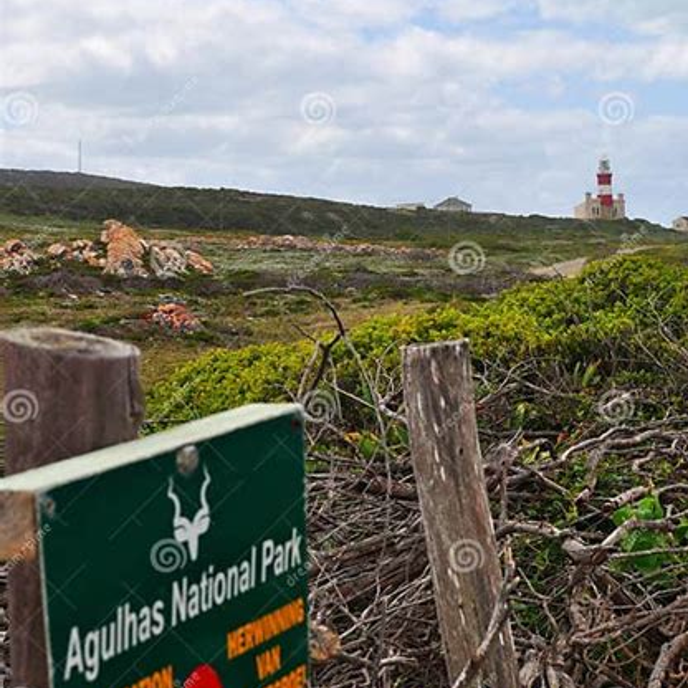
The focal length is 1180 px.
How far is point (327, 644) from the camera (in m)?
2.404
